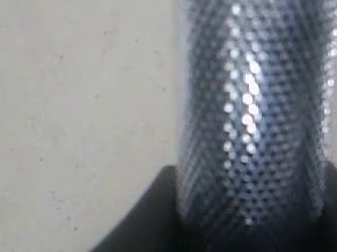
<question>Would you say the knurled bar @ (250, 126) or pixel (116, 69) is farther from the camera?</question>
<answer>Pixel (116, 69)</answer>
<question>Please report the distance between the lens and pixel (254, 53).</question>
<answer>Around 8.0 centimetres</answer>
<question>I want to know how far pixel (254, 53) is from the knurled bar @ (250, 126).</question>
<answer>Around 1.1 centimetres</answer>
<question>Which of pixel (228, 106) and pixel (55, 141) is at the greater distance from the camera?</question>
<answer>Pixel (55, 141)</answer>
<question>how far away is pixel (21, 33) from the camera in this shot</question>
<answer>Around 24.3 centimetres</answer>
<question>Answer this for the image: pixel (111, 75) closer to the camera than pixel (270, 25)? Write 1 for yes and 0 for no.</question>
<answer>0</answer>
